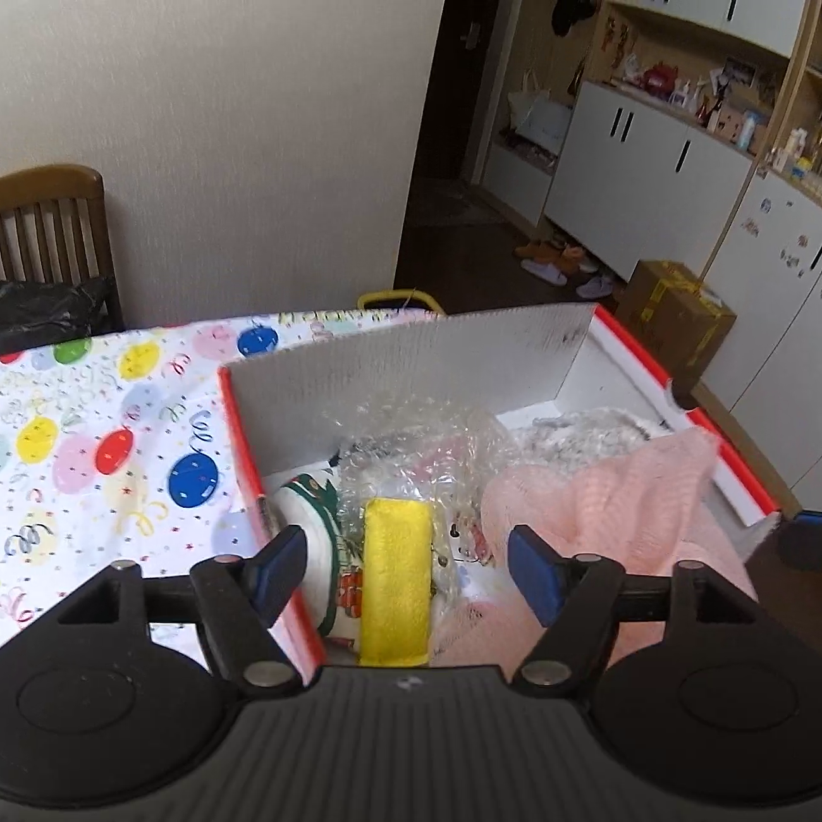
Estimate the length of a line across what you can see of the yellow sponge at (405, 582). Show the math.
Real size: about 3.5 cm
Edges: (363, 581), (430, 583)
Size in the image = sqrt((430 - 363)^2 + (583 - 581)^2) = 67 px
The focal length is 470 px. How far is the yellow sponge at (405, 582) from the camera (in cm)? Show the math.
Depth = focal length * real size / size in the image = 470 * 3.5 / 67 = 24.6 cm
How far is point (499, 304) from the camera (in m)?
1.94
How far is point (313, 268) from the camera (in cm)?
119.0
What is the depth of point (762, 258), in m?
1.27
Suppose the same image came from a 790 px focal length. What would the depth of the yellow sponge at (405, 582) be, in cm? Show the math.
Depth = focal length * real size / size in the image = 790 * 3.5 / 67 = 41.3 cm
